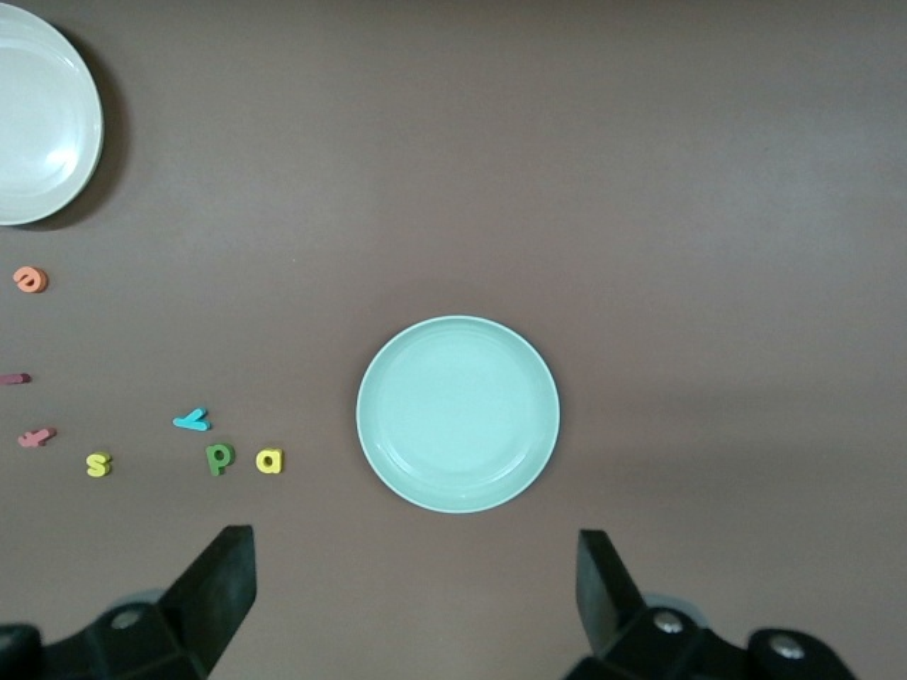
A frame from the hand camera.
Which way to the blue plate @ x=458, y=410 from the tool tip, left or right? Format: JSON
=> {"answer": "right"}
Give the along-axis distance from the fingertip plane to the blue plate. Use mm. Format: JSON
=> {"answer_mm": 390}
